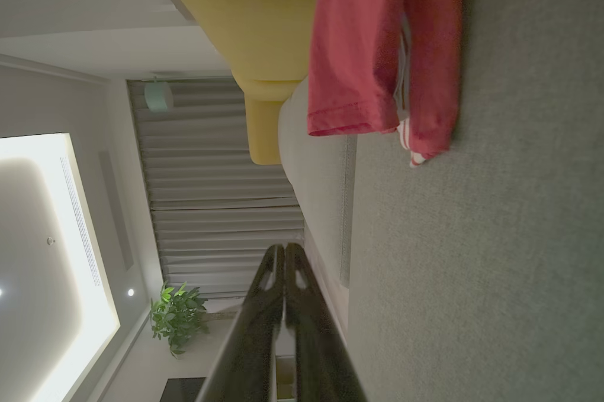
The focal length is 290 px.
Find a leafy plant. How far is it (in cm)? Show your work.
Location: (177, 310)
Edge pixels: (151, 322), (203, 316)
Span in pixels = √((203 − 151)² + (322 − 316)²) = 52 px
Actual span ≈ 59.1 cm
Depth = focal length × actual span ÷ span in pixels = 290 × 59.1 ÷ 52 = 329.6 cm
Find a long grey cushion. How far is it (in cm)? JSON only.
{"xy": [317, 156], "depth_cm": 70.6}
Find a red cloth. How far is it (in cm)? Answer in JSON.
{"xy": [356, 19], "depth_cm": 19.6}
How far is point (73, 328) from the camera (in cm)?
282.9
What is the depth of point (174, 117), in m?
3.436
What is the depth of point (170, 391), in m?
2.789
